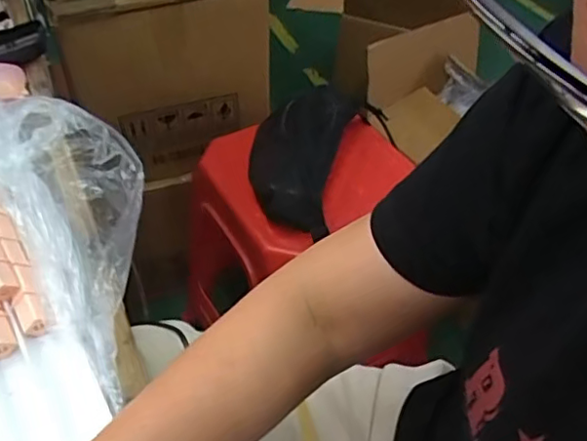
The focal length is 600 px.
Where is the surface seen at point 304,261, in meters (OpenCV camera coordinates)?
(0.007, 0.027, 0.391)

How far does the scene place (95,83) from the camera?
93.8 centimetres

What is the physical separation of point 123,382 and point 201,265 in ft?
2.595

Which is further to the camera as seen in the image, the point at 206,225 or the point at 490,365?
the point at 206,225

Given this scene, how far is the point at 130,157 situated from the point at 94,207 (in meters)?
0.083

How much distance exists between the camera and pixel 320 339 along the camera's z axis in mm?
378

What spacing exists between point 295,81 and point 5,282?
1674 mm

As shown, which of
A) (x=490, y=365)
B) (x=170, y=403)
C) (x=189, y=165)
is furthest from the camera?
(x=189, y=165)

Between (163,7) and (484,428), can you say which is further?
(163,7)

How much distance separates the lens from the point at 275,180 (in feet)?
2.612

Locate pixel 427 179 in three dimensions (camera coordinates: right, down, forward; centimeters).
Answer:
(7.6, -2.4, 34.0)

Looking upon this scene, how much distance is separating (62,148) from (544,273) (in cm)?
47.7

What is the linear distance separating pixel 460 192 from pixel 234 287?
998 mm

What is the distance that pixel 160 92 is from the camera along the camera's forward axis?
1.013 m

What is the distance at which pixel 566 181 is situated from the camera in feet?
0.863

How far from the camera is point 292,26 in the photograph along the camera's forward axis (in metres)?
1.948

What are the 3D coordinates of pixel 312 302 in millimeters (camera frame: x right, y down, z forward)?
(12, 52, 374)

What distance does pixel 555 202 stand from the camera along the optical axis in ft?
0.878

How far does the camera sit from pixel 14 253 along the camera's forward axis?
0.511m

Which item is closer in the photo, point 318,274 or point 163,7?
point 318,274

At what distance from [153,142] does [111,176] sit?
1.457 ft

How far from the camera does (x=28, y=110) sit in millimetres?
619

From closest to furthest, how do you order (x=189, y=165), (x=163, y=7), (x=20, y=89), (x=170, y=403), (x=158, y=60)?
(x=170, y=403) < (x=20, y=89) < (x=163, y=7) < (x=158, y=60) < (x=189, y=165)
